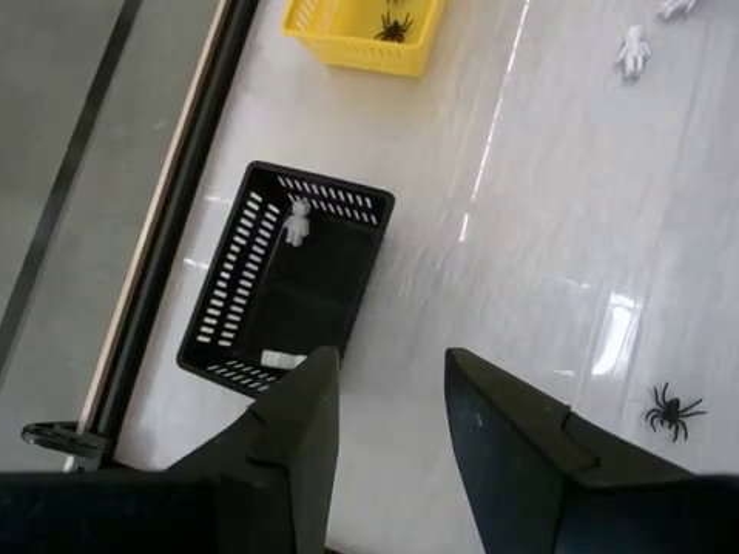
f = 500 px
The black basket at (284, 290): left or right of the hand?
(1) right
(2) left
2
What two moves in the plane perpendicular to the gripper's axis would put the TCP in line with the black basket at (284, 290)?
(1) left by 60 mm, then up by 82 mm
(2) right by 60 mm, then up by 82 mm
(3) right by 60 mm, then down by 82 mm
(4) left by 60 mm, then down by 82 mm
4
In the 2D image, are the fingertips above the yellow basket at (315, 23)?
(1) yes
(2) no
2
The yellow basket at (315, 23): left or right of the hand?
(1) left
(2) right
1
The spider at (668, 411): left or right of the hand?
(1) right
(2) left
1
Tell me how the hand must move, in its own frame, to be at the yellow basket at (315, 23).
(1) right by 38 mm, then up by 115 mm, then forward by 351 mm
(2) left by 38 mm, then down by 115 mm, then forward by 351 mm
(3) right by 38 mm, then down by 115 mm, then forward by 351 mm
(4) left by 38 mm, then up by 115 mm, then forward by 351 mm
4
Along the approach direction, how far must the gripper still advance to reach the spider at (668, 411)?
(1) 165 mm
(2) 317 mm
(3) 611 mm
1
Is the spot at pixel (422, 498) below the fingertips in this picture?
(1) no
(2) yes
2
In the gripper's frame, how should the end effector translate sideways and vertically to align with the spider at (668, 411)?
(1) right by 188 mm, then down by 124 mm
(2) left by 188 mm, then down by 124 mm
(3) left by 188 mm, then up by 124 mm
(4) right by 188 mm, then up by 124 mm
1
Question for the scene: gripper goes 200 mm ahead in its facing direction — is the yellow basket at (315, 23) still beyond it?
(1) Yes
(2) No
1
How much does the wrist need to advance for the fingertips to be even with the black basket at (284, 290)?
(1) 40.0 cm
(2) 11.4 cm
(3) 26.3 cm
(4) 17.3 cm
3
